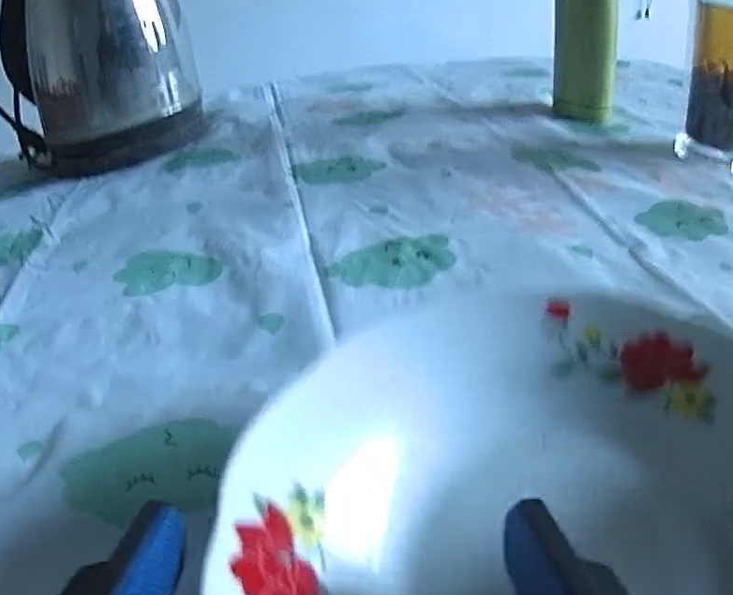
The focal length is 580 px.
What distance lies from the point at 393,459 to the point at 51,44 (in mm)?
465

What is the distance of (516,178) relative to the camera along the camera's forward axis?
1.201ft

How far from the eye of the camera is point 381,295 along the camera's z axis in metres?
0.260

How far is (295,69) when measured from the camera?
166.1 centimetres

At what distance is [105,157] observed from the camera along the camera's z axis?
1.461 ft

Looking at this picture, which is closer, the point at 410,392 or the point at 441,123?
the point at 410,392

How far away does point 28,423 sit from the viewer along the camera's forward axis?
0.203m

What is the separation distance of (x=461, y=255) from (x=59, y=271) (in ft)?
0.762

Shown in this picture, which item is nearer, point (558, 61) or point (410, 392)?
point (410, 392)

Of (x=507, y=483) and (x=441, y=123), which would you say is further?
(x=441, y=123)

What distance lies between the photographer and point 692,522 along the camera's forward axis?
0.460 feet

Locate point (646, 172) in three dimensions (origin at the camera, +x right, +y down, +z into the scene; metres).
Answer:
(0.202, -0.095, 0.376)

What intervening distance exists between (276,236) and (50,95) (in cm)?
29.8

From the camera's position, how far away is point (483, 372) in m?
0.169

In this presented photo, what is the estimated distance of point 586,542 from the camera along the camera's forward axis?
0.466ft

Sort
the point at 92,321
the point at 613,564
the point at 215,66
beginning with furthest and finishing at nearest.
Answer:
the point at 215,66 → the point at 92,321 → the point at 613,564

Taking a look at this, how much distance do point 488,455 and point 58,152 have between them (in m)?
0.463

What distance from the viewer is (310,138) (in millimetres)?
458

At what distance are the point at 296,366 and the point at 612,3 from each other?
0.431 meters

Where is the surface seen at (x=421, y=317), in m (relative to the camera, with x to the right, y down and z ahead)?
(0.016, 0.006, 0.169)

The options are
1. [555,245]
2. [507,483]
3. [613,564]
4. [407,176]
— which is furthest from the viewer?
[407,176]

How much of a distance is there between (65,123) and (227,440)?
1.277 ft

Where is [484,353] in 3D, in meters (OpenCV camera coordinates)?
(0.036, 0.017, 0.170)
